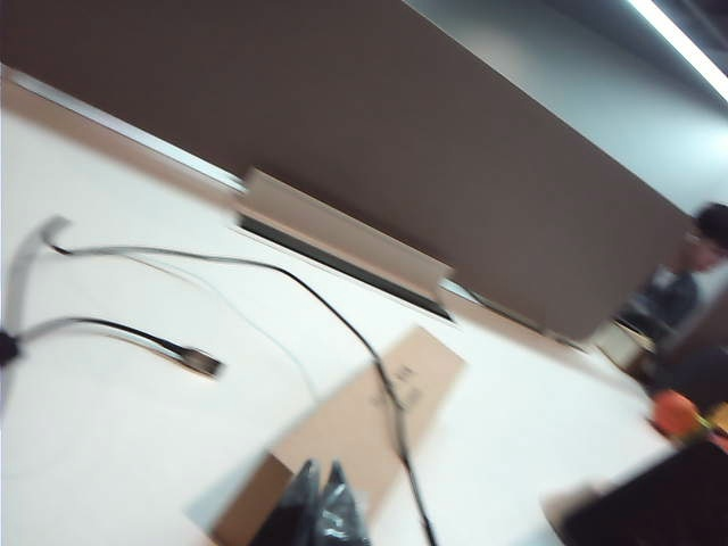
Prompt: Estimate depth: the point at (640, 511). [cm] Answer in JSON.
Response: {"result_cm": 36.8}

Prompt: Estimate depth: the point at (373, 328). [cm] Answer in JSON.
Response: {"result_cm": 63.9}

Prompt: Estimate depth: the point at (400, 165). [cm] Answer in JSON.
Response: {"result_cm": 80.2}

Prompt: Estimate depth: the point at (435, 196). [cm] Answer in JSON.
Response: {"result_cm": 84.0}

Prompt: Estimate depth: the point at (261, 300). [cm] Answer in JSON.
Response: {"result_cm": 54.4}

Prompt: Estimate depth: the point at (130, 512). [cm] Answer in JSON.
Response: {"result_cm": 27.4}

